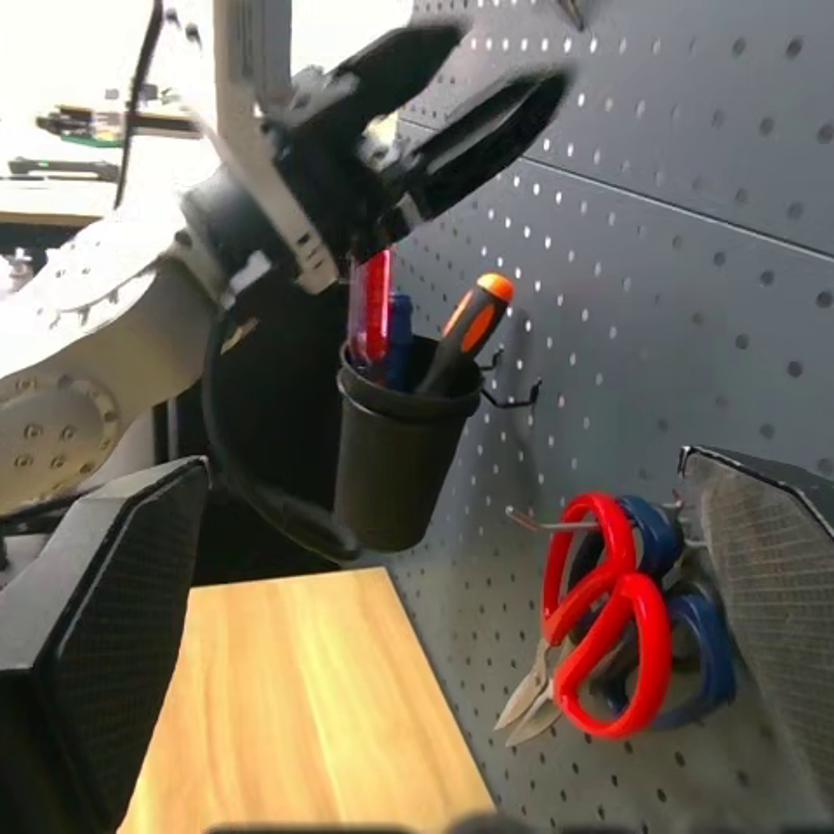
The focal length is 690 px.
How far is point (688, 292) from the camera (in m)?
0.27
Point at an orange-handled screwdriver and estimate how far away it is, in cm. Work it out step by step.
Pixel: (485, 303)
Edges: (446, 325), (481, 348)
Size in pixels = sqrt((481 - 446)^2 + (348 - 325)^2) = 42 px
Real size: about 2.3 cm
Distance = focal length * real size / size in pixels = 690 * 2.3 / 42 = 37.8 cm
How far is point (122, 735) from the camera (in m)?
0.07
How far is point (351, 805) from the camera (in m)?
0.42
